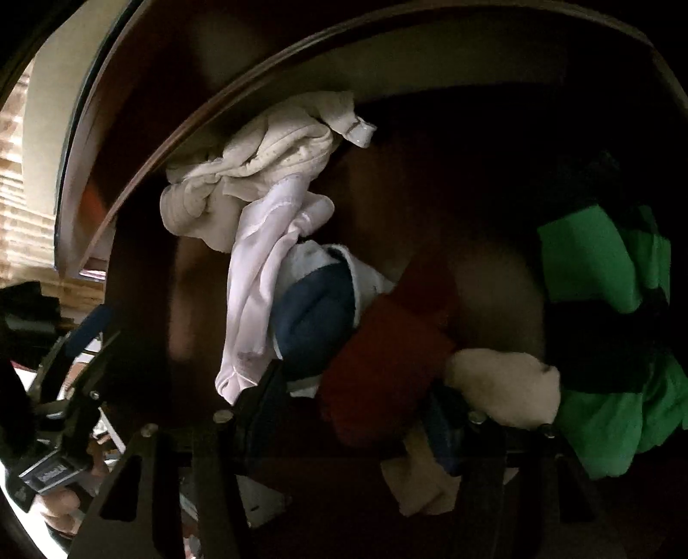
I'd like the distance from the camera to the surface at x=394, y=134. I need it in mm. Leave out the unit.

135

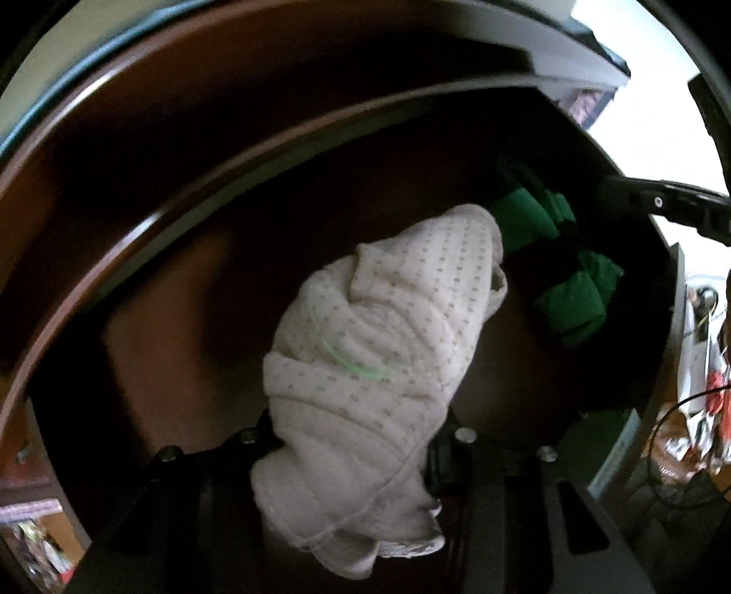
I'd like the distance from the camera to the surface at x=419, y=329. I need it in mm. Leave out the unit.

60

